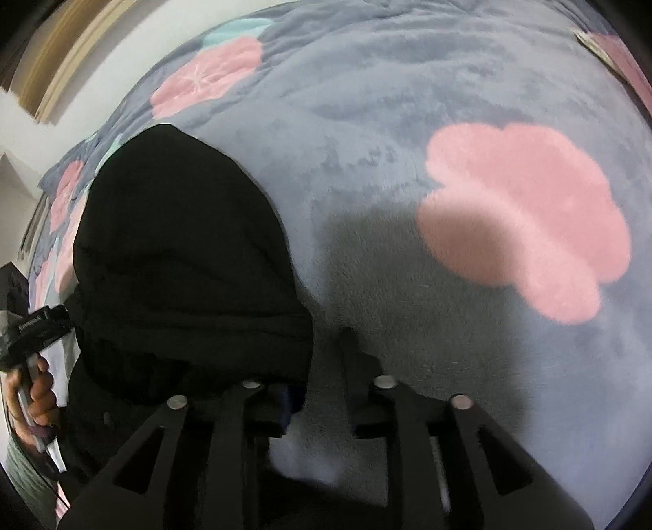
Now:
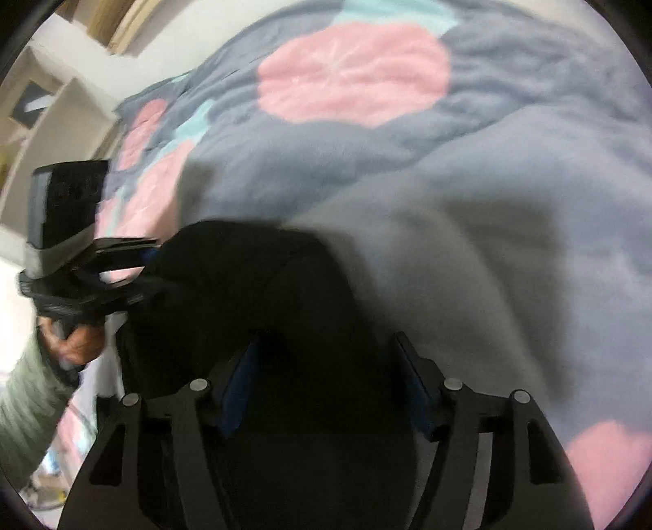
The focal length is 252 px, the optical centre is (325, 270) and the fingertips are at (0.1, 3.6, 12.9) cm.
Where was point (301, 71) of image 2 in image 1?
[179, 90]
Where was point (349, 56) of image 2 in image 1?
[206, 69]
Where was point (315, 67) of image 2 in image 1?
[187, 84]
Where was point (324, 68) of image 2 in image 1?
[192, 82]
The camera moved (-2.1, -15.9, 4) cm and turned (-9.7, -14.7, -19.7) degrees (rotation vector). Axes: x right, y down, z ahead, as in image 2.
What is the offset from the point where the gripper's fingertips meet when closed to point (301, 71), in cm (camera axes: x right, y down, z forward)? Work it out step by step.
In image 1: (179, 90)
Lens distortion: too large to triangulate
Estimated depth ≈ 19.8 cm
Right of the camera ≈ -2.4 cm
Down from the camera ≈ -20.4 cm
Offset = (right, down, depth) − fingertips = (-2.4, -20.4, 19.8) − (0.1, 3.6, 12.9) = (-2.5, -24.0, 6.9) cm
Between the fingers? no
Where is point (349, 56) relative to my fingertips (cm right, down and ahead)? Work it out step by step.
In image 1: (206, 69)
Lens distortion: too large to triangulate
Estimated depth ≈ 17.5 cm
Right of the camera ≈ 2.3 cm
Down from the camera ≈ -20.5 cm
Offset = (right, down, depth) − fingertips = (2.3, -20.5, 17.5) − (0.1, 3.6, 12.9) = (2.2, -24.1, 4.6) cm
Between the fingers? no
